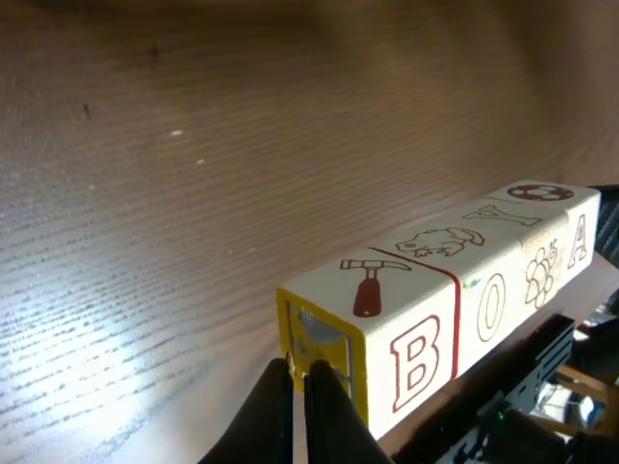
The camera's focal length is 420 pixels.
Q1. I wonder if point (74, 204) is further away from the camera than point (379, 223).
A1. Nope

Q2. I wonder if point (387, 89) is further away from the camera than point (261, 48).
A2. Yep

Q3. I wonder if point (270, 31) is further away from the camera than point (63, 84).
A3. Yep

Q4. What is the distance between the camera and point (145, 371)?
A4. 21.4 cm

